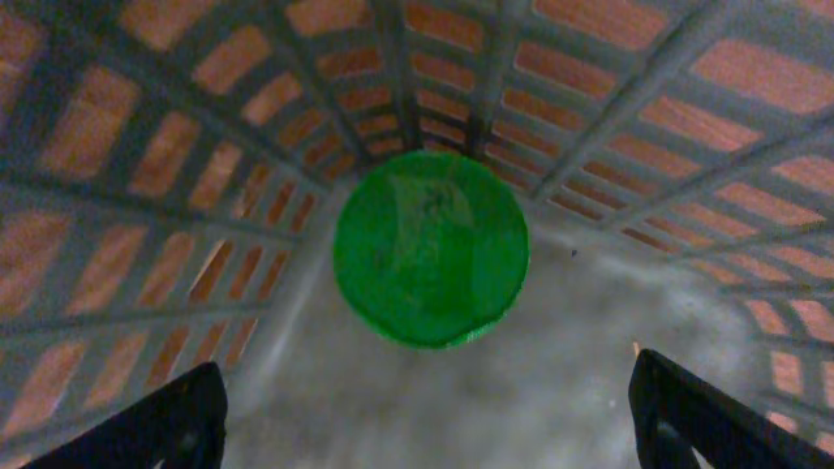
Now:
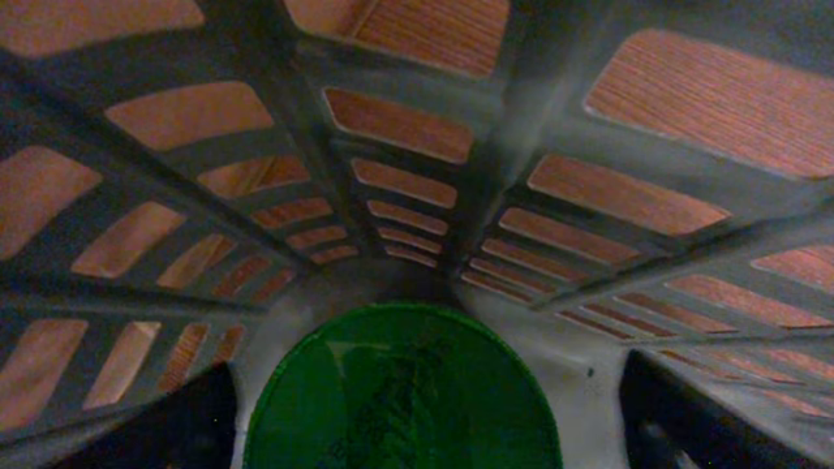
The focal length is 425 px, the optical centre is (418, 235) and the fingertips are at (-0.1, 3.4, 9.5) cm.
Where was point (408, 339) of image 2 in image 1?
[439, 174]
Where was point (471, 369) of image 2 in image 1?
[482, 189]
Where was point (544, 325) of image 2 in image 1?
[540, 212]
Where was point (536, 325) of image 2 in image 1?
[534, 212]
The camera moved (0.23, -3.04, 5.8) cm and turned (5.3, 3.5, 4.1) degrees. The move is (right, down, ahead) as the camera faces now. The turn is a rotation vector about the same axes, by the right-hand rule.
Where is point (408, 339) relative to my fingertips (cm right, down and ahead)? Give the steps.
Same point in image 1: (439, 174)
Lens distortion: small
With the camera's turn undone = (439, 174) rotated by (-5.3, -3.5, -4.1) degrees = (410, 213)
Shift in y = 213 - 339 = -126 px
Pixels from centre = 213 - 235 = -22 px
Depth = (focal length × move down - pixels from centre × move ahead) / shift = (425 × (-3.04) - (-22) × 5.8) / (-126) = (-1292 - (-127.6)) / (-126) = -1164.4 / (-126) = 9.2 cm
Right of the camera = (x - centre x) × depth / focal length = (408 - 418) × 9.2 / 425 = -0.2 cm
Down from the camera = (y - centre y) × depth / focal length = (339 - 235) × 9.2 / 425 = 2.3 cm
From the fingertips = (right, down, depth) - fingertips = (-0.2, 2.3, 9.2) - (-0.1, 3.4, 9.5) = (-0.1, -1.1, -0.3) cm
Between the fingers? maybe
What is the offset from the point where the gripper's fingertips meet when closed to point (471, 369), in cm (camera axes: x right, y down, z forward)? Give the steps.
Same point in image 1: (482, 189)
Lens distortion: small
With the camera's turn undone = (482, 189) rotated by (-5.3, -3.5, -4.1) degrees = (453, 225)
Shift in y = 225 - 369 = -144 px
Pixels from centre = 225 - 235 = -10 px
Depth = (focal length × move down - pixels from centre × move ahead) / shift = (425 × (-3.04) - (-10) × 5.8) / (-144) = (-1292 - (-58)) / (-144) = -1234 / (-144) = 8.6 cm
Right of the camera = (x - centre x) × depth / focal length = (471 - 418) × 8.6 / 425 = 1.1 cm
Down from the camera = (y - centre y) × depth / focal length = (369 - 235) × 8.6 / 425 = 2.7 cm
From the fingertips = (right, down, depth) - fingertips = (1.1, 2.7, 8.6) - (-0.1, 3.4, 9.5) = (1.2, -0.7, -0.9) cm
Between the fingers? maybe
